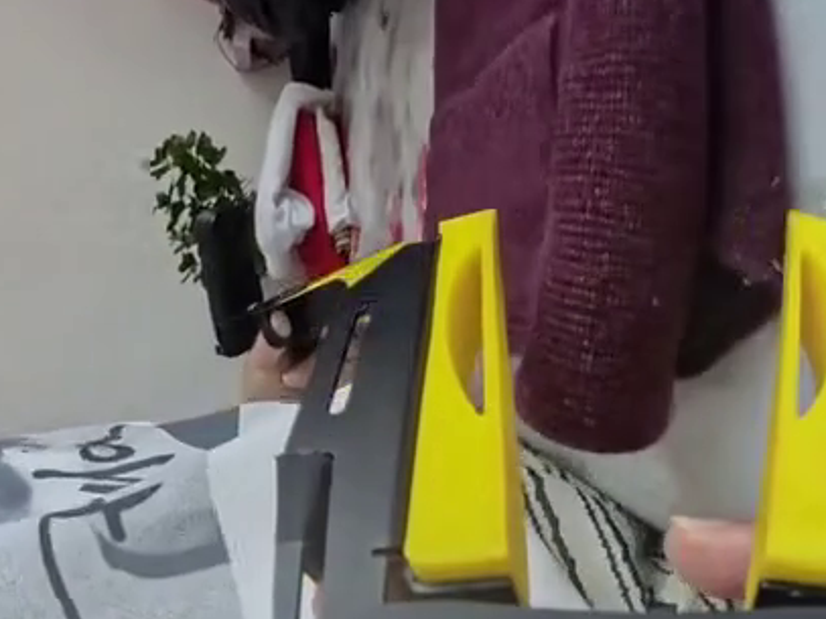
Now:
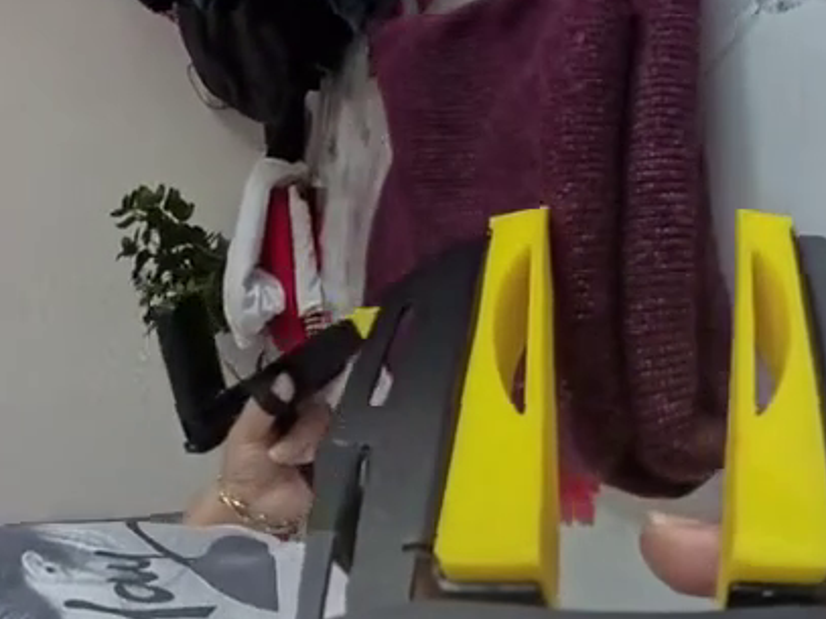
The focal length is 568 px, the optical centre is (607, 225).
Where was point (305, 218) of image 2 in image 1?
[332, 137]
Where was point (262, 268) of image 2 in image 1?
[291, 187]
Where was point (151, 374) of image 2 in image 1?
[189, 332]
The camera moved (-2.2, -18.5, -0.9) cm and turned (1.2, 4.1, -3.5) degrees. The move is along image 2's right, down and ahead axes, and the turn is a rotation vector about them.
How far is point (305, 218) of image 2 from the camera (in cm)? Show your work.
Same point in image 1: (332, 137)
Lens distortion: too large to triangulate
Depth by eye ≈ 108.1 cm
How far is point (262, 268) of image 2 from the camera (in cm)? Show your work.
Same point in image 1: (291, 187)
Lens distortion: too large to triangulate
Depth by eye ≈ 104.6 cm
